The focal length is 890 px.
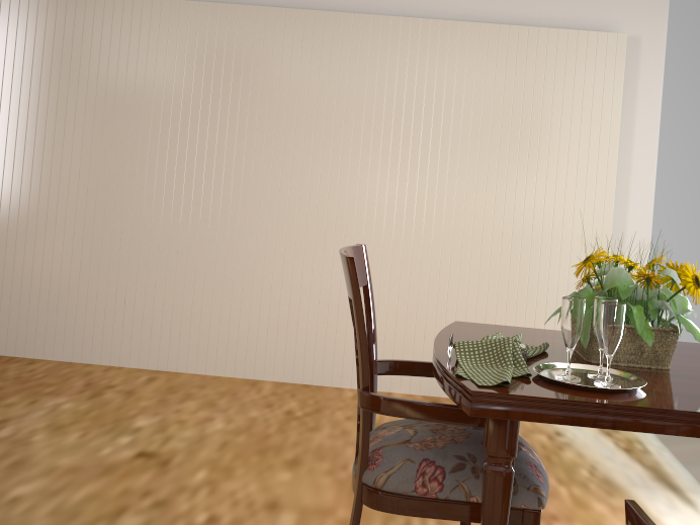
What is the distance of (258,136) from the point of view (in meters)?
4.66

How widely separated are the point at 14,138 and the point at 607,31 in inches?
125

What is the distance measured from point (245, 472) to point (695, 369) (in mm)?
1936

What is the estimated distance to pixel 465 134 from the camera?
457 cm

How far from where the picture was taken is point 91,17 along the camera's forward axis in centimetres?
468

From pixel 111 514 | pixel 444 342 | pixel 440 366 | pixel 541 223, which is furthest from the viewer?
pixel 541 223

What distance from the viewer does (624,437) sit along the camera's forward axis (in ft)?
13.8

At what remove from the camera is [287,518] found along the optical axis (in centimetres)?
296

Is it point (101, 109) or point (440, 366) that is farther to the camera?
point (101, 109)

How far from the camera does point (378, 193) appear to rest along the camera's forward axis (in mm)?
4636

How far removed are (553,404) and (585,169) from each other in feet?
10.7

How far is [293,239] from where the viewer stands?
4.70m

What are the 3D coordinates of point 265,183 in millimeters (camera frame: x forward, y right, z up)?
(4684, -442, 414)

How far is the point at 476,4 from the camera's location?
4577 mm

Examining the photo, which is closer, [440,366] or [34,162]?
[440,366]

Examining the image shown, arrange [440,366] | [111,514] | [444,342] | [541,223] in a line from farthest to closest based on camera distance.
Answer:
[541,223] > [111,514] > [444,342] > [440,366]

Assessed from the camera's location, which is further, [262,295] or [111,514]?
[262,295]

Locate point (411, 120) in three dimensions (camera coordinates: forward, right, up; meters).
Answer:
(4.59, 0.32, 0.73)

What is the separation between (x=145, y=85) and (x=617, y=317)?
3.63 m

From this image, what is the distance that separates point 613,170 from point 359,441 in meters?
3.16

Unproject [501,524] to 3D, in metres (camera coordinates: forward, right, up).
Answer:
(1.54, 0.25, -0.43)

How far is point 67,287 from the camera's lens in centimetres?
482

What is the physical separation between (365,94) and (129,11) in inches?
52.3
